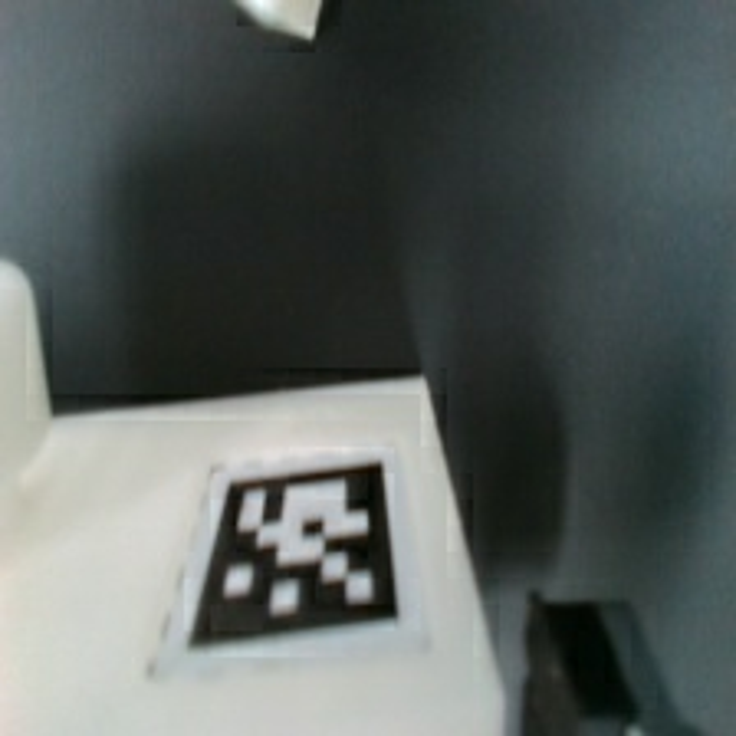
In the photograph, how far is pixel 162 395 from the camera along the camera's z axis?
0.270ft

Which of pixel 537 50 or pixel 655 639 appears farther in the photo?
pixel 655 639

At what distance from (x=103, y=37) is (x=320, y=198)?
3.2 cm

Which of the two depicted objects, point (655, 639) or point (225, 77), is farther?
point (655, 639)

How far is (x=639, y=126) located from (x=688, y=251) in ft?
0.049

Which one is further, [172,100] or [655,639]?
[655,639]

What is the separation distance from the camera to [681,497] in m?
0.092

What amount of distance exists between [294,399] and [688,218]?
6.4 cm

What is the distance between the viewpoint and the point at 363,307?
82 mm

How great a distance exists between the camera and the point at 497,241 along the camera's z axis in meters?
0.082

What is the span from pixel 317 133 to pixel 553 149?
0.118 ft

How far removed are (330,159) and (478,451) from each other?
3.7 cm

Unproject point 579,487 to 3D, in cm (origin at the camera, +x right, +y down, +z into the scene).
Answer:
(3.6, 1.2, 9.0)

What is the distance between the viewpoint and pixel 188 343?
81 millimetres

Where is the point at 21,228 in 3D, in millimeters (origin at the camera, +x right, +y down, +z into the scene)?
(-52, -11, 77)

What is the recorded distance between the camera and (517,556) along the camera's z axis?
0.092 metres

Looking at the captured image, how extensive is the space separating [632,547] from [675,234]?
1.25 inches

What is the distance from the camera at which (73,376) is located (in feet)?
0.266

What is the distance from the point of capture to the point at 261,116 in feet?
0.249

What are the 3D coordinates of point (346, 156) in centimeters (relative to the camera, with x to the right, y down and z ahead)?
(-0.4, -1.7, 7.8)

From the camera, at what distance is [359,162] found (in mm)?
78
